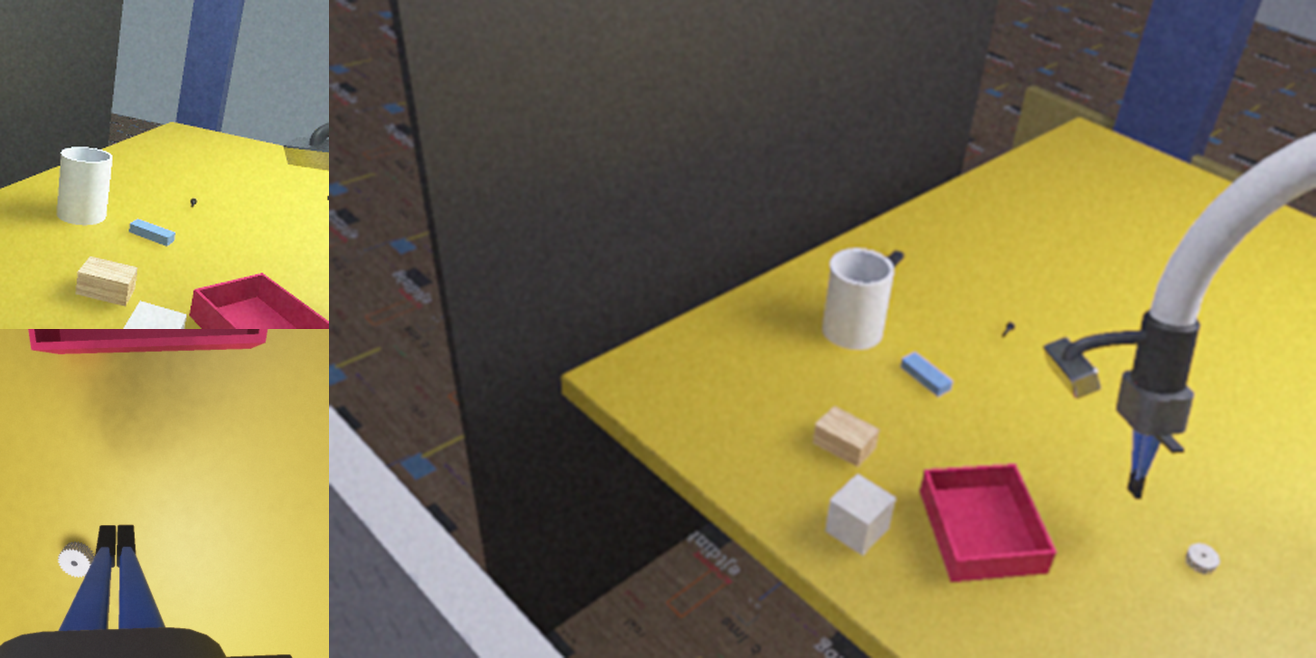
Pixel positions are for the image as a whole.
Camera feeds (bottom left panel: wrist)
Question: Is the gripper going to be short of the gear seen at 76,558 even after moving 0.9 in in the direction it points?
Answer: Yes.

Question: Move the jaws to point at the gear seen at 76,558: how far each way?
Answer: 1.4 in to the left and 2.4 in down.

